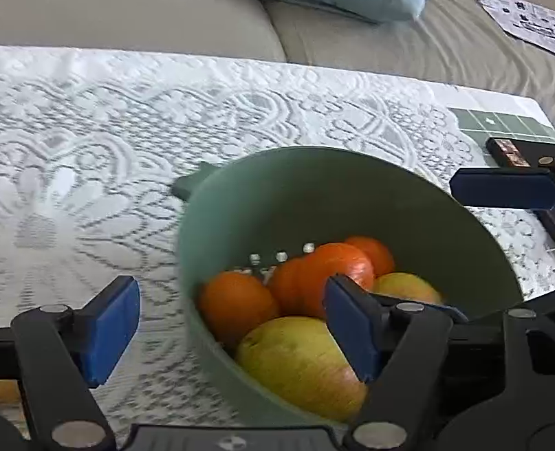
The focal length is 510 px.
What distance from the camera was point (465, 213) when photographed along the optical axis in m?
0.317

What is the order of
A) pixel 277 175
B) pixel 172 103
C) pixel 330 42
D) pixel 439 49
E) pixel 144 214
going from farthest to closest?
pixel 439 49 → pixel 330 42 → pixel 172 103 → pixel 144 214 → pixel 277 175

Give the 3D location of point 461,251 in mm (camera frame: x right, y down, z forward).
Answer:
(119, 19, 318)

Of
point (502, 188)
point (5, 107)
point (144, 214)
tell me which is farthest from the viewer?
point (5, 107)

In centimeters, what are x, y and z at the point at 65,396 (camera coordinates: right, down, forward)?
(-3.1, 2.7, 7.1)

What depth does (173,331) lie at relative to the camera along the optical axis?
0.301 m

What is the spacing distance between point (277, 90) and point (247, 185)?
263 millimetres

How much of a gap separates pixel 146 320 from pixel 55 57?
13.53 inches

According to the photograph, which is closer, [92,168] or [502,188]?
[502,188]

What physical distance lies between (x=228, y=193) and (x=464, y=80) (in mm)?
575

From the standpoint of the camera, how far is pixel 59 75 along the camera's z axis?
1.535ft

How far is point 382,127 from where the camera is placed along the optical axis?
21.13 inches

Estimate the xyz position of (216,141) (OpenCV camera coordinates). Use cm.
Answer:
(-5.3, -7.4, 44.9)

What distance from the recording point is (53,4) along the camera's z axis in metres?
0.579

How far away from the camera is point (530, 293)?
39.7 centimetres

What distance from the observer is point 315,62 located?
0.667 m

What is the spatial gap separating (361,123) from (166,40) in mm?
257

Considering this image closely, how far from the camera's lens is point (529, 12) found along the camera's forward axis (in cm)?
102.7

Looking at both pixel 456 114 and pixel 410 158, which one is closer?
pixel 410 158

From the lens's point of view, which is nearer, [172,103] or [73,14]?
[172,103]

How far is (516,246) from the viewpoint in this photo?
440 mm

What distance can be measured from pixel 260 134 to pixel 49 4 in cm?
36.0

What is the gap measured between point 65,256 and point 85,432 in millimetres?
278
